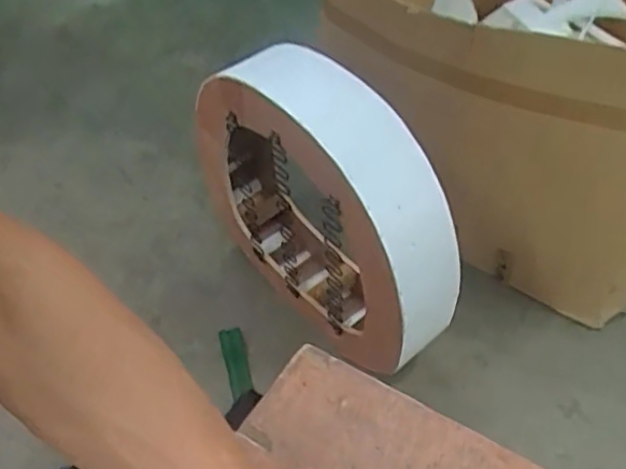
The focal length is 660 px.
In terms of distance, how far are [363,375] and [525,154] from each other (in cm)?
83.3

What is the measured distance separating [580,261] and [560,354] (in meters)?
0.225

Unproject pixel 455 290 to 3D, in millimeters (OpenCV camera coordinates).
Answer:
(249, 99, 1149)

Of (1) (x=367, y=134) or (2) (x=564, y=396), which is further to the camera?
(2) (x=564, y=396)

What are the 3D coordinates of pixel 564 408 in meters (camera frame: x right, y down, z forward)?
(0.563, 0.389, 1.471)

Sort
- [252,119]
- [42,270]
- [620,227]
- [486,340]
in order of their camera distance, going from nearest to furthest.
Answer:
[42,270] → [252,119] → [620,227] → [486,340]

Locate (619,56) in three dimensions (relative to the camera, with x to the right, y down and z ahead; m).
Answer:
(0.482, -0.280, 1.034)

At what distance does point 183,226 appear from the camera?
6.256ft

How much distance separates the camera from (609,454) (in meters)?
1.423

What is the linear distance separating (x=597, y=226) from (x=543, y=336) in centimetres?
30.5

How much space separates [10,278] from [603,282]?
1448 millimetres

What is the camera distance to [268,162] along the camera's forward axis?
1650mm

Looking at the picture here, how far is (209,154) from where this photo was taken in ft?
4.928

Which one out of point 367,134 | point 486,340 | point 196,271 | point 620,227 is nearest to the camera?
point 367,134

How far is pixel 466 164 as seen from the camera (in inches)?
56.29

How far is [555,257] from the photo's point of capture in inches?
59.74

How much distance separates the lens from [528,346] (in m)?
1.552

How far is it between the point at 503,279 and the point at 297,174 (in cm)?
69.9

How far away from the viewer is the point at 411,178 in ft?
3.519

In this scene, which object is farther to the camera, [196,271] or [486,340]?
[196,271]

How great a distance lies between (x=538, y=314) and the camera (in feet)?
5.208

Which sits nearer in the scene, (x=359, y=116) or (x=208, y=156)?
(x=359, y=116)

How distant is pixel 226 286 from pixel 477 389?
2.422ft
